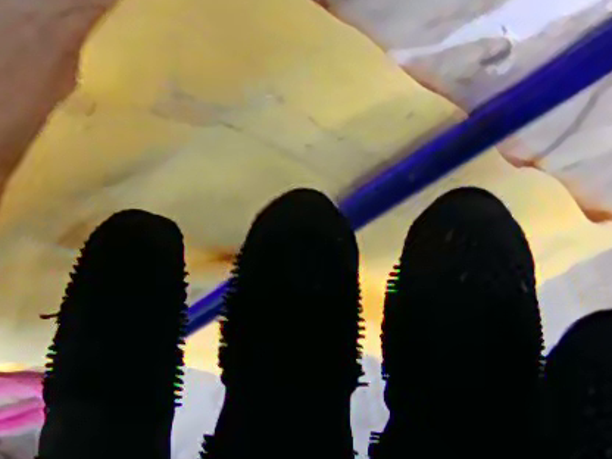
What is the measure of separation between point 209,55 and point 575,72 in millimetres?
58

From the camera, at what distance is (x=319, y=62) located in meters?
0.116

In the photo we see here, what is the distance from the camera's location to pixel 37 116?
11.1 cm

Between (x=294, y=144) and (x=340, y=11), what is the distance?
0.031 meters

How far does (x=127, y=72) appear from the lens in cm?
10.8

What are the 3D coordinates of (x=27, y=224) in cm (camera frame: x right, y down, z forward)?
(-4.9, -0.1, 13.6)

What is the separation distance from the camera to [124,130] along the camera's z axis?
0.119 meters

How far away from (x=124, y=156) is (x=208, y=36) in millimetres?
28

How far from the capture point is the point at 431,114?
0.447ft

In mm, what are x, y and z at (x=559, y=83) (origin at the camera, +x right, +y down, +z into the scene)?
(39, -23, 132)

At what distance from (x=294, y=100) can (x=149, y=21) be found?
3.0cm

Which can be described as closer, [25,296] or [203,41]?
[203,41]

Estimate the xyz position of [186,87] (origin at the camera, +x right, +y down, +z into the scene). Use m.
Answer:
(-0.017, -0.020, 0.113)

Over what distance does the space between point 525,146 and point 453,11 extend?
4.9 centimetres

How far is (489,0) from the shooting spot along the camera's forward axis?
0.114m

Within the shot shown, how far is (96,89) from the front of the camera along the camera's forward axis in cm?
10.9

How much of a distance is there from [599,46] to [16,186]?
0.092m

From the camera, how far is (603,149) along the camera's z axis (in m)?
0.166

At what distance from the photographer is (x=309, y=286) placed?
0.112m
